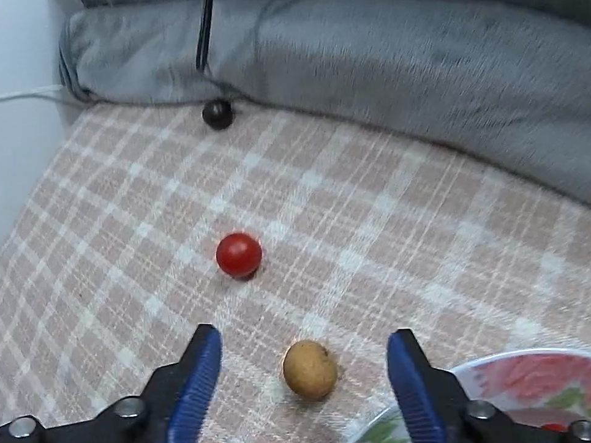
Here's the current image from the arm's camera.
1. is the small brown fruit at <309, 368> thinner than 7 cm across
yep
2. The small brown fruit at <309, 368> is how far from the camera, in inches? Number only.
6.3
